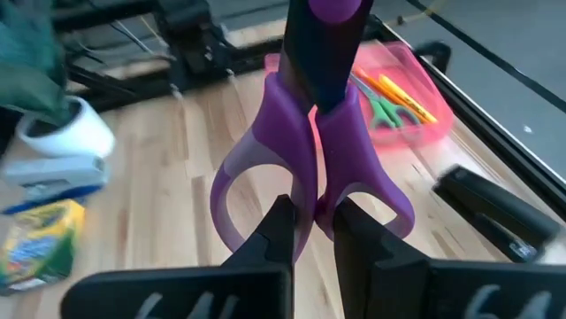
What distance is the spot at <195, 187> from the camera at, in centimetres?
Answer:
around 40.8 centimetres
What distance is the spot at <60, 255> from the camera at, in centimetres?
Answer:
around 34.2 centimetres
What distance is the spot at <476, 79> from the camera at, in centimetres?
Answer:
around 178.7 centimetres
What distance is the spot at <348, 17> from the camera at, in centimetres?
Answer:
around 7.1 centimetres
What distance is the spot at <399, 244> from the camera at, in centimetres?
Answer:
around 6.9 centimetres
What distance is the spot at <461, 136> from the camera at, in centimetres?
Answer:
around 41.3 centimetres
